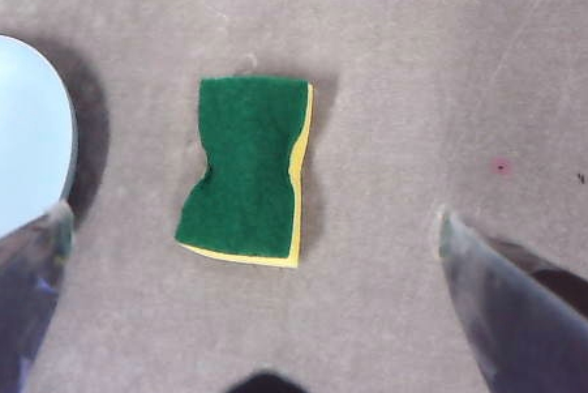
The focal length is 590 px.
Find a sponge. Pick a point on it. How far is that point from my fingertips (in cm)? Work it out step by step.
Where the fingertips would meet: pixel (256, 222), depth ≈ 13.4 cm
Sponge: pixel (241, 212), depth ≈ 31.5 cm
Forward = object depth − fingertip depth = 31.5 − 13.4 = 18.1 cm
Right of the fingertips ≈ -0.8 cm
Down from the fingertips ≈ 2.9 cm
Distance = √(forward² + right² + down²) = √(18.1² + (-0.8)² + 2.9²) = 18.3 cm
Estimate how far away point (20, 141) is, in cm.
41.0
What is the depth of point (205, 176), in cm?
34.7
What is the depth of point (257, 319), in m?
0.322
